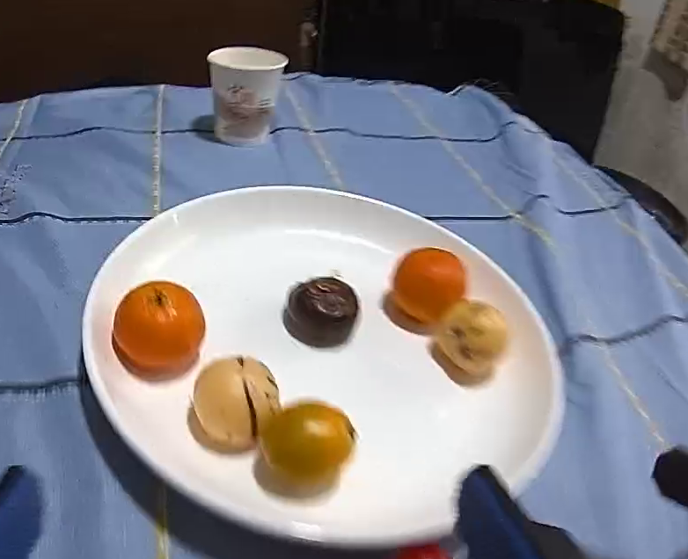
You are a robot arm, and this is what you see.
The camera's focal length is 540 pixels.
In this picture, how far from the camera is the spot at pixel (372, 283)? ~35.8 cm
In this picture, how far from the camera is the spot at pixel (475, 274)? ~35.5 cm
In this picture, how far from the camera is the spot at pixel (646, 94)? ~153.1 cm
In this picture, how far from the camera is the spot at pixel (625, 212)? ~53.6 cm
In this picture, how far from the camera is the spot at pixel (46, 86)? ~108.7 cm
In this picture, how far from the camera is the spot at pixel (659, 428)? ~31.4 cm
